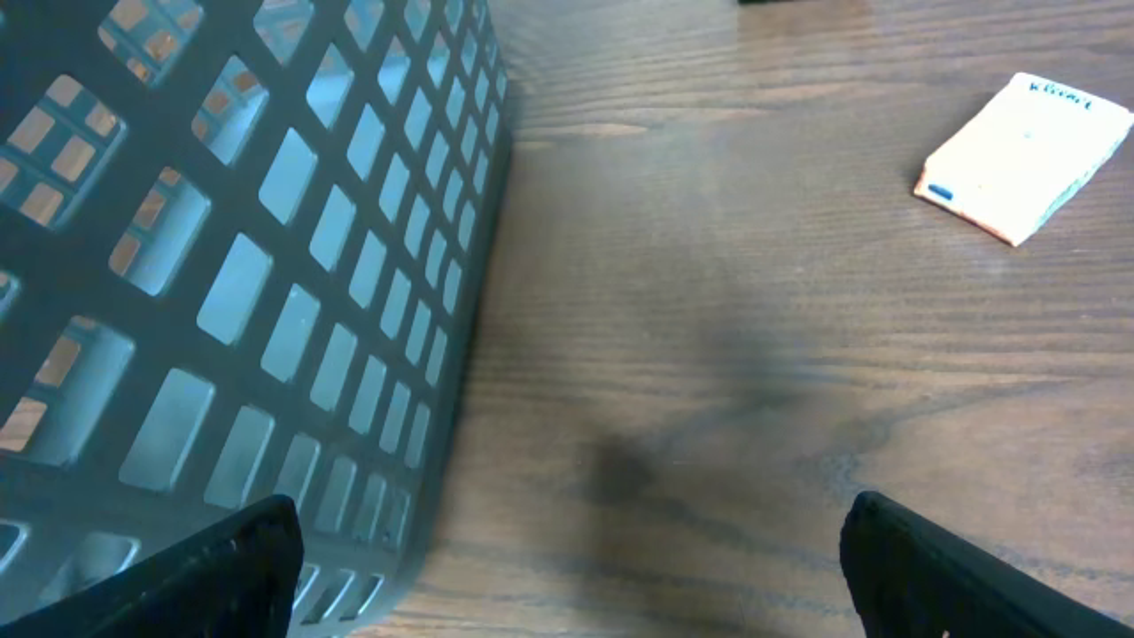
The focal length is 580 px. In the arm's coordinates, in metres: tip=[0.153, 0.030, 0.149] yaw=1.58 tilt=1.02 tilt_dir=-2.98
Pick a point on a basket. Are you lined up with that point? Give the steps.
Basket: pixel (254, 156)
Spot straight below the gripper: (663, 606)
Error right in the picture ≈ -0.073 m
Error up in the picture ≈ 0.084 m
Picture right, in the arm's axes = (cos(yaw), sin(yaw)) = (cos(1.58), sin(1.58)) = (-0.009, 1.000)
Picture up, in the arm's axes = (-sin(yaw), cos(yaw)) = (-1.000, -0.009)
Move = error right × picture right + error up × picture up = -0.073 × (-0.009, 1.000) + 0.084 × (-1.000, -0.009) = (-0.083, -0.074) m
Target = tip + move = (0.153, 0.030) + (-0.083, -0.074) = (0.070, -0.044) m
Length of the move = √((-0.083)² + (-0.074)²) = 0.111 m
Lined up (within 0.02 m)? 0.111 ≥ 0.02, so no
